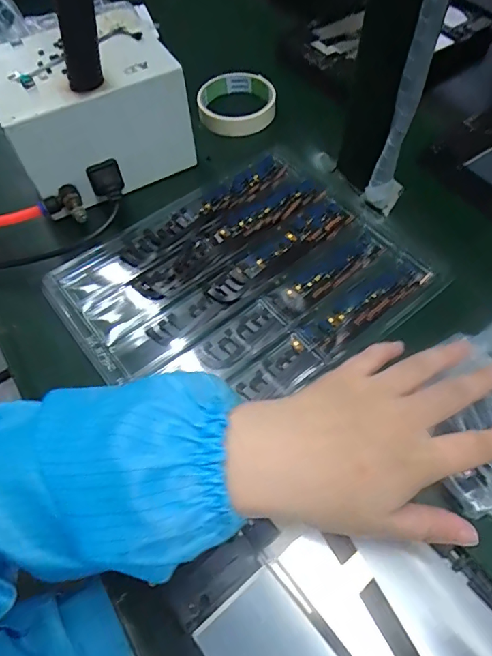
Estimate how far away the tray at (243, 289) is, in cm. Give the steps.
Edges: (99, 374), (375, 216)
Real size ≈ 27.1 cm
Size in the image = sqrt((375 - 99)^2 + (374 - 216)^2) = 318 px
Focal length ≈ 450 px
Depth = focal length * real size / size in the image = 450 * 27.1 / 318 = 38.3 cm
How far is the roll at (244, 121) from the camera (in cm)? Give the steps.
Edges: (197, 104), (276, 104)
Real size ≈ 8.9 cm
Size in the image = 276 - 197 = 79 px
Depth = focal length * real size / size in the image = 450 * 8.9 / 79 = 50.7 cm
